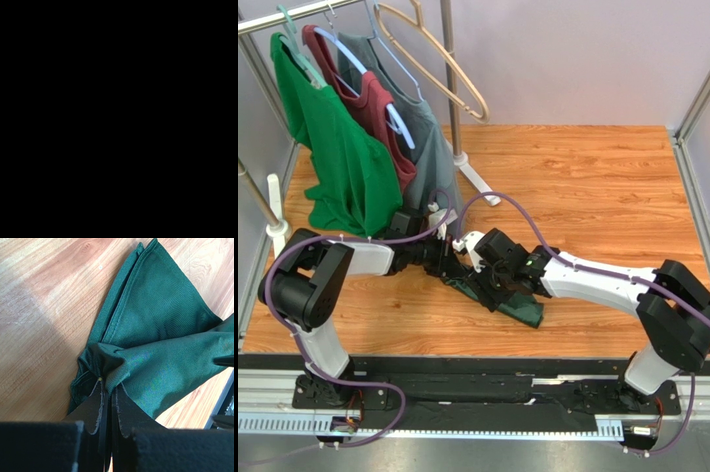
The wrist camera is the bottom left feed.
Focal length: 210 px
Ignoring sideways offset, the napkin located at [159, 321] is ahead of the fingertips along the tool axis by 0.07 metres.
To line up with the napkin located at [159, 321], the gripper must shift right.
